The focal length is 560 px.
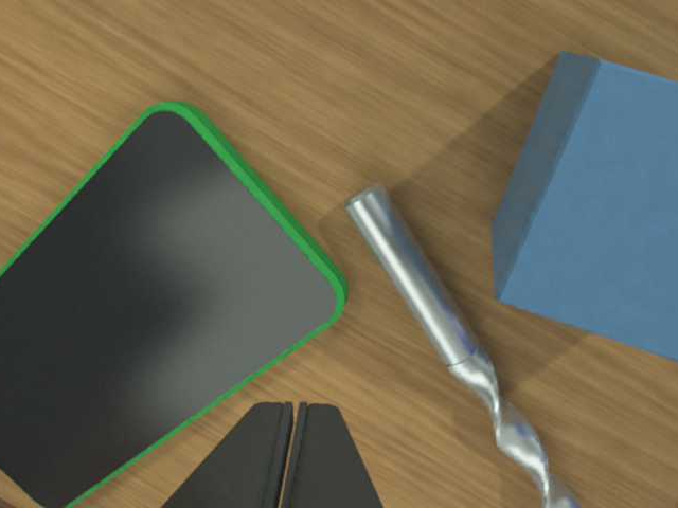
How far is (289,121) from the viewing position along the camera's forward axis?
0.15 metres

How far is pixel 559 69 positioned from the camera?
0.12 metres

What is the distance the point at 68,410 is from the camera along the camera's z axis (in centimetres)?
19.7

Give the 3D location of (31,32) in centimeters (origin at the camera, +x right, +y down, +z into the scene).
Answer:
(-8.5, -6.2, 15.8)

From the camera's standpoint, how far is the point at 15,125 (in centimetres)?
17.0

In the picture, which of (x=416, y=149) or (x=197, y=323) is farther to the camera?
(x=197, y=323)

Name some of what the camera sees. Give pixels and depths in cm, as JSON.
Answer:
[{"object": "cube", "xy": [653, 214], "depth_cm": 9.4}, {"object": "phone", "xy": [130, 310], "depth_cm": 17.5}]

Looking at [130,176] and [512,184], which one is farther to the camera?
[130,176]

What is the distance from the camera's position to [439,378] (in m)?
0.17

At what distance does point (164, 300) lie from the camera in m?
0.17

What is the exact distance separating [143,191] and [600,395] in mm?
141

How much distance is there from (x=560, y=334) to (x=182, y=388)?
117 mm

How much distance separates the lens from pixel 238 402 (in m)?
0.19

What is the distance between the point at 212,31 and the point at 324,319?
3.26 inches

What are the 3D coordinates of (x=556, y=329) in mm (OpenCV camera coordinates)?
(60, 21, 154)

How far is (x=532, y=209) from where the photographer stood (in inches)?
3.95

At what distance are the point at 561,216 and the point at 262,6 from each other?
3.60 inches
